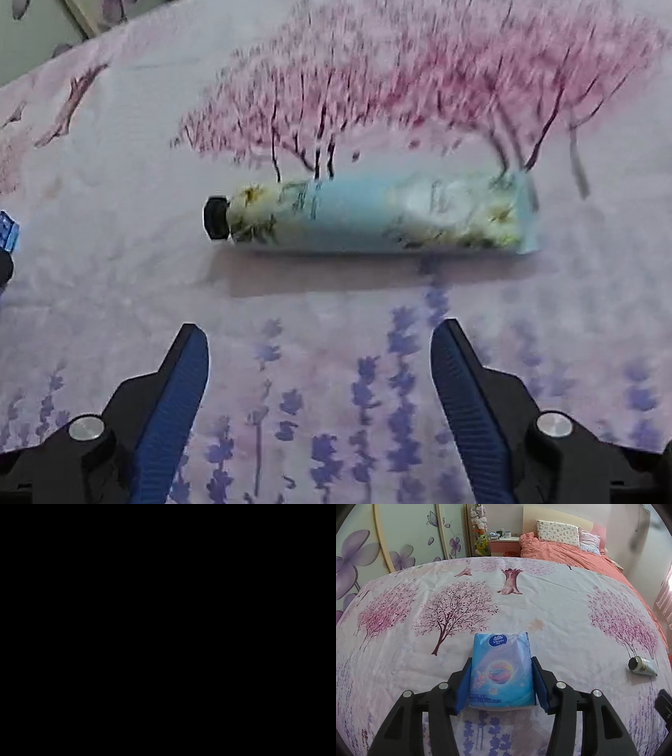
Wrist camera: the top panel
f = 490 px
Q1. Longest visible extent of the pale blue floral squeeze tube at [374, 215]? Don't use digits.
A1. eleven centimetres

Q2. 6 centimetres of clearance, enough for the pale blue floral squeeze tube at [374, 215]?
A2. yep

